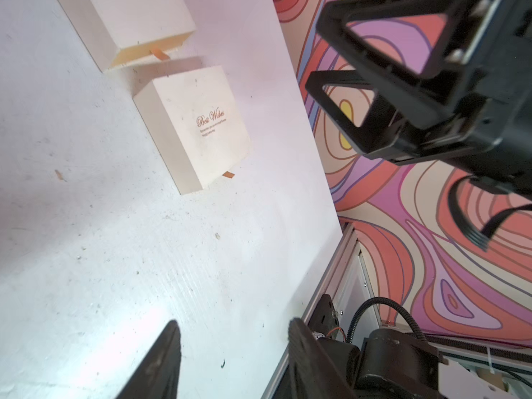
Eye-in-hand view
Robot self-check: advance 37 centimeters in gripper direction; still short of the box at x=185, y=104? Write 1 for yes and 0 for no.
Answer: 0
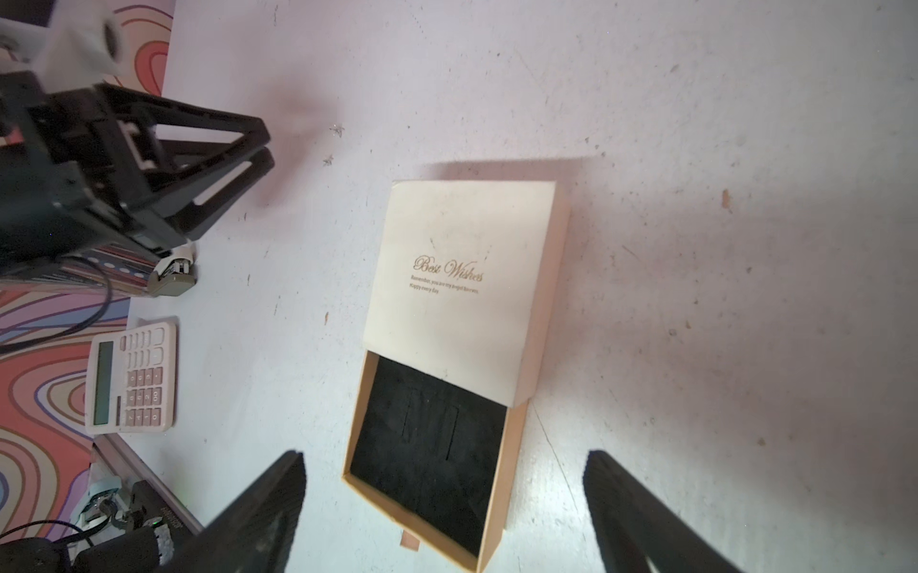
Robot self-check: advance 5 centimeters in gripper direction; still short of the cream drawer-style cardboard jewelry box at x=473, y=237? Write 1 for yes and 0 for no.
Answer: 1
